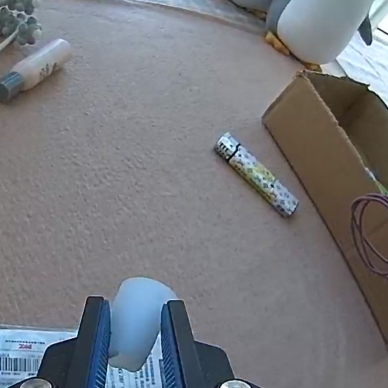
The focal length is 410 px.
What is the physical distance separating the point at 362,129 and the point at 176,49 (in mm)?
247

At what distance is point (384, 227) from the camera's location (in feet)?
0.99

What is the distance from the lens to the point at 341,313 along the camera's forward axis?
29.8 centimetres

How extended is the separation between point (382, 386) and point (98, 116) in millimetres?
304

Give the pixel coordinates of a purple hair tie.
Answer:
(376,236)

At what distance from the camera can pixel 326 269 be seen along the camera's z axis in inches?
12.47

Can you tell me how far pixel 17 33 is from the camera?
0.880 ft

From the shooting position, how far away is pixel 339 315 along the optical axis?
29.5 cm

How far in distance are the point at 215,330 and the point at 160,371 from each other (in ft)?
0.16

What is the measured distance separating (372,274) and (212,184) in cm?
15.6

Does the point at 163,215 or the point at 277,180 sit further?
the point at 277,180

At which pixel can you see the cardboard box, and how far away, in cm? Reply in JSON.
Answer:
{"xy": [339, 161], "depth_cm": 32.9}

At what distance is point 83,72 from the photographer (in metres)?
0.30

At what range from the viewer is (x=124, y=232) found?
9.29 inches

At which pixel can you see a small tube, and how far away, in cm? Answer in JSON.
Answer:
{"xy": [32, 66], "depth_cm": 24.8}

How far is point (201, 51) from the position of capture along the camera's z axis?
1.366ft

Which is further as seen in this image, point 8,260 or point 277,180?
point 277,180

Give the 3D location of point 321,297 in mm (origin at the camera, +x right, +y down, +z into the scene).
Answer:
(98, 78, 295)

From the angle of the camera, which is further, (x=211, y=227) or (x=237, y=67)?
(x=237, y=67)

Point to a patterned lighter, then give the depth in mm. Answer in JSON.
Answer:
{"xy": [255, 174], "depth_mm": 320}

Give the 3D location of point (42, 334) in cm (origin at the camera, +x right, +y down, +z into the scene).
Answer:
(-6.8, 6.5, 17.1)

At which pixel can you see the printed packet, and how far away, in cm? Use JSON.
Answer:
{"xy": [24, 357], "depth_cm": 16.1}
